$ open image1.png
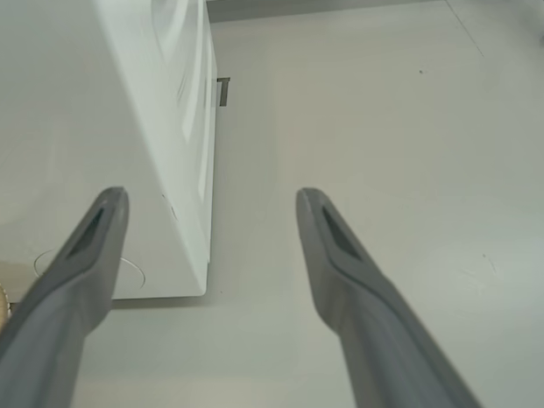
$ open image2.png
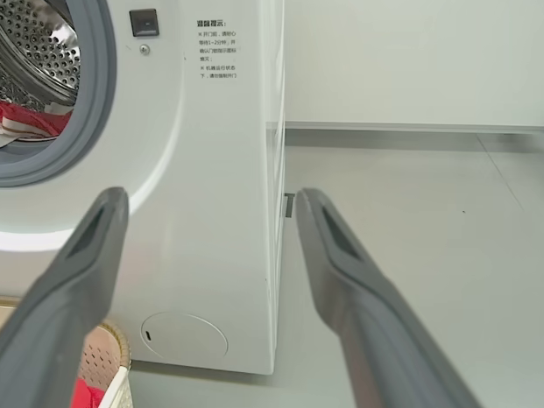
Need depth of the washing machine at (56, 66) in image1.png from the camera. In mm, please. 232
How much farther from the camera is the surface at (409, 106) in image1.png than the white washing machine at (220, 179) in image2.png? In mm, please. 298
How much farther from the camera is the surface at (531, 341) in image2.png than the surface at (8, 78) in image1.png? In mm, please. 407
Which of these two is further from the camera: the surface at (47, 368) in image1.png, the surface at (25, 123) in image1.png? surface at (25, 123) in image1.png
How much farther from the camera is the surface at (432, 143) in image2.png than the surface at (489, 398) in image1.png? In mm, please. 681
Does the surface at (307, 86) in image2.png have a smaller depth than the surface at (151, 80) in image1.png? No.
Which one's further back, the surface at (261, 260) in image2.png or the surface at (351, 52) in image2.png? surface at (351, 52) in image2.png
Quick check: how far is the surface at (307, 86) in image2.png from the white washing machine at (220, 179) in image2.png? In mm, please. 621
